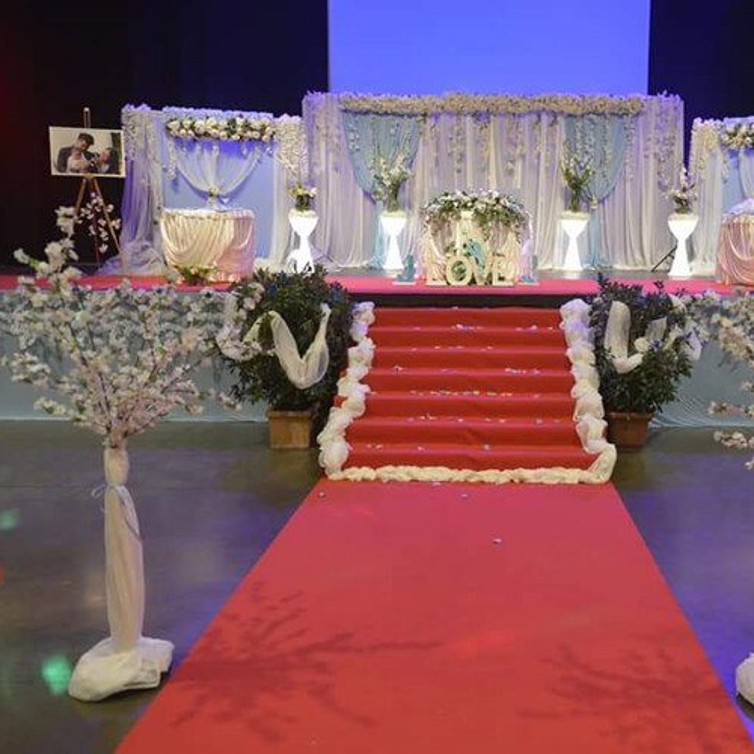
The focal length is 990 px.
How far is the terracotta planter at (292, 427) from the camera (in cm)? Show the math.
Endpoints: (267, 429), (312, 429)
Actual size ≈ 31.6 cm
Apparent size = 312 - 267 = 45 px
Depth = focal length × actual size / apparent size = 990 × 31.6 / 45 = 695.2 cm
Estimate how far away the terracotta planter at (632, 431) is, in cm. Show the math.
Endpoints: (606, 430), (649, 430)
Actual size ≈ 30.2 cm
Apparent size = 649 - 606 = 43 px
Depth = focal length × actual size / apparent size = 990 × 30.2 / 43 = 695.3 cm
